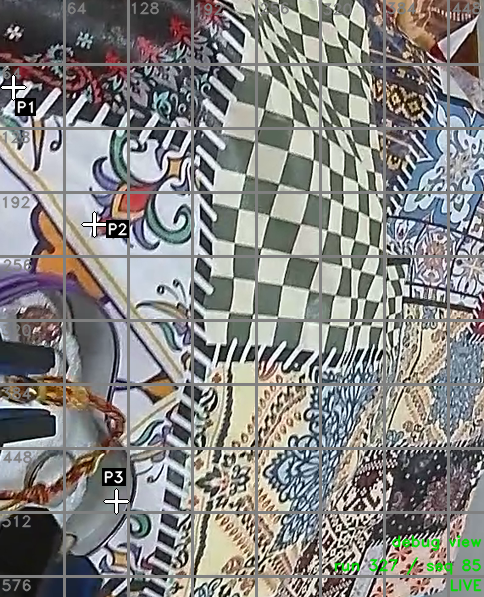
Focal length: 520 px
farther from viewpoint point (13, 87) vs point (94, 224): Point (94, 224)
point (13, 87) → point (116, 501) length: 14.5 centimeters
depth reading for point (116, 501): 16.9 centimeters
